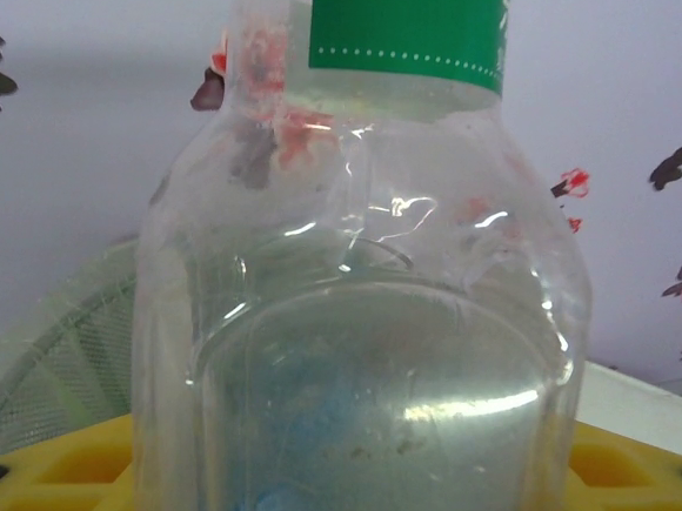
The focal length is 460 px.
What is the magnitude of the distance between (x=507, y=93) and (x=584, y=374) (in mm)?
345

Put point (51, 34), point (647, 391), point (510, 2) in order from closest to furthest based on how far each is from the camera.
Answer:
point (51, 34) < point (510, 2) < point (647, 391)

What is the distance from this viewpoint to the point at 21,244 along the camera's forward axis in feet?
0.910

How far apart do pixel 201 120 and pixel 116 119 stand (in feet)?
0.143

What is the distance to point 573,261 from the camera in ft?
1.294

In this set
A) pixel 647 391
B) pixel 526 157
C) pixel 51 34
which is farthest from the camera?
pixel 647 391

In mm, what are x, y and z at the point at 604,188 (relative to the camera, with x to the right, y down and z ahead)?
(206, -52, 360)

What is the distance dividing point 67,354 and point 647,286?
505mm

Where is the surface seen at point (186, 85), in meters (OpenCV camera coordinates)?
(-0.081, -0.089, 0.238)

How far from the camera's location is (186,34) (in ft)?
0.727

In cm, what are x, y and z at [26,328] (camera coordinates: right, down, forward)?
(-15.5, 3.6, 22.4)

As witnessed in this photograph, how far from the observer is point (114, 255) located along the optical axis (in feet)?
0.879

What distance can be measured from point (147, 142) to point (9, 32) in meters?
0.076

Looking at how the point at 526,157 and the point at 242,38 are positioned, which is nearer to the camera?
the point at 242,38

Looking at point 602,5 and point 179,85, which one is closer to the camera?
point 179,85

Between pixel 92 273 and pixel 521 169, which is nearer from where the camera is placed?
pixel 92 273

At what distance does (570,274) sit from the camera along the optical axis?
402 mm

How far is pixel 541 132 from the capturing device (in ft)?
1.016

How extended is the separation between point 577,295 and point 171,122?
1.229 ft

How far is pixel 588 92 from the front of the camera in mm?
297

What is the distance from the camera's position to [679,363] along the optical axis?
1.994 feet

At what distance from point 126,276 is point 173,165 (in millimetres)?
69

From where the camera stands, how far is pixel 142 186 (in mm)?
270
